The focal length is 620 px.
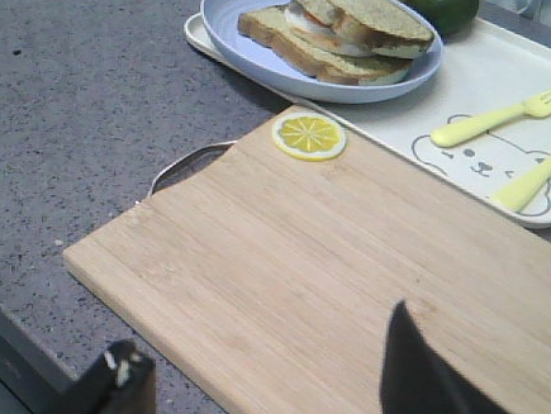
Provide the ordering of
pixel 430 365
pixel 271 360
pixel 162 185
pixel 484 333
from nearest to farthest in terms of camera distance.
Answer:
pixel 430 365 → pixel 271 360 → pixel 484 333 → pixel 162 185

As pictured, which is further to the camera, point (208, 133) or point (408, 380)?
point (208, 133)

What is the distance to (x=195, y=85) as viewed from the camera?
548mm

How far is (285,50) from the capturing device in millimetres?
553

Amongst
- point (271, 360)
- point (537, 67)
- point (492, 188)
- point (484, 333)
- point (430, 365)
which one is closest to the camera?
point (430, 365)

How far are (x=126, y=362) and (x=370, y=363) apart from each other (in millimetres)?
266

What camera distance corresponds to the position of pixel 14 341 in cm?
36.6

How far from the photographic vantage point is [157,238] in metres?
0.39

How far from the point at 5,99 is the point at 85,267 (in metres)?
0.21

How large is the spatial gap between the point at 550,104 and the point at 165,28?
36.7cm

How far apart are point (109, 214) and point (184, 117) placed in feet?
0.41

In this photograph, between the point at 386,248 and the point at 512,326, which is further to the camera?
the point at 386,248

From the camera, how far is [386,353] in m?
0.11

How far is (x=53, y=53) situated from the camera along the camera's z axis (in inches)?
21.77

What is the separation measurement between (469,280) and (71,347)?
0.804 ft

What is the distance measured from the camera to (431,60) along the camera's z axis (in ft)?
1.86

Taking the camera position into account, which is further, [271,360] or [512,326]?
[512,326]

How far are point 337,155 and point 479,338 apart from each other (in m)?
0.17

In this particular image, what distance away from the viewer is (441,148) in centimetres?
52.0

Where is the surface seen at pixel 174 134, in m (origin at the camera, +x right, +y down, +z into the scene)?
(-0.081, -0.058, 0.495)

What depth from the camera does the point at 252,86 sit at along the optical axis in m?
0.56

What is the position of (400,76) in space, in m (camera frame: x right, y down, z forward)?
(0.110, -0.115, 0.556)

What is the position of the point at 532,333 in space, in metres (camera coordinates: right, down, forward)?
(0.152, 0.075, 0.377)
